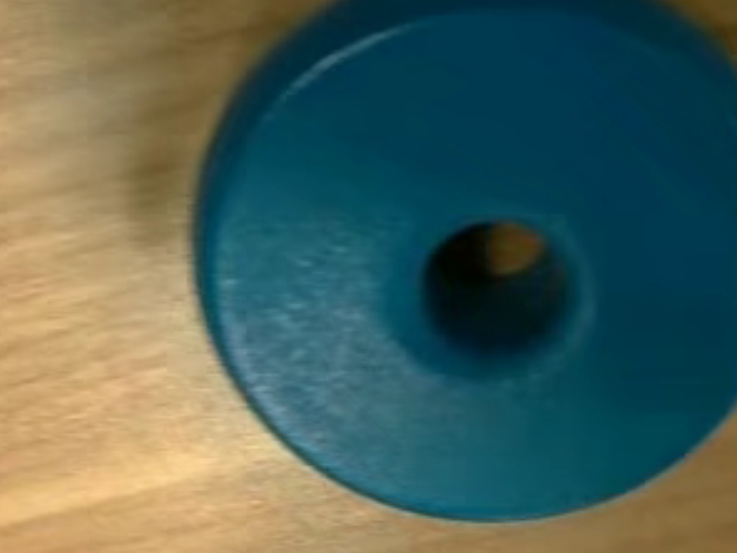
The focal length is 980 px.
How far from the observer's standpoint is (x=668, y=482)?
138 millimetres

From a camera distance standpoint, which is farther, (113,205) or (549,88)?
(113,205)

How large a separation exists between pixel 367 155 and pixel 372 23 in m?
0.013

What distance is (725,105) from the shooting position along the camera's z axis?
9.3cm

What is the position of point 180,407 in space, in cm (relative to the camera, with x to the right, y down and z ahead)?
(-2.6, 1.8, 13.7)

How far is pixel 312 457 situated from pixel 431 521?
36 millimetres

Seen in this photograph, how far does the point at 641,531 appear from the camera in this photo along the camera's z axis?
0.467 ft

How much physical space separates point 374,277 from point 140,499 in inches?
2.47

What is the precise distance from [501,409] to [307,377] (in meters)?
0.022

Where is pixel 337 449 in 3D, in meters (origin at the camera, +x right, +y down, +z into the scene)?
(-0.003, 0.019, 0.114)

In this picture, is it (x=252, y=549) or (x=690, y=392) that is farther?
(x=252, y=549)

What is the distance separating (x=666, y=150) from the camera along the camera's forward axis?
0.095m

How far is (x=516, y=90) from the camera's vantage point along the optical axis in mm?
93

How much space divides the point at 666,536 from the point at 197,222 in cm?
8.3

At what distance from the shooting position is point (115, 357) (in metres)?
0.134

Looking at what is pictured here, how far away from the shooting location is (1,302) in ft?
0.431

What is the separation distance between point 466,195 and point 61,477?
0.080 metres

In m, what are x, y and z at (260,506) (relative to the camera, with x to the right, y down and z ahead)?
(-0.015, 0.033, 0.145)

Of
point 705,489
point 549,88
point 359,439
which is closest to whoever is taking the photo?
point 549,88

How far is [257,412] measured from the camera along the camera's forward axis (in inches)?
4.46

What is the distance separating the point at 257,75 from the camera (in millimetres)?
102

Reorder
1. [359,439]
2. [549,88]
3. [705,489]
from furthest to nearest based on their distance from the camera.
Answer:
1. [705,489]
2. [359,439]
3. [549,88]
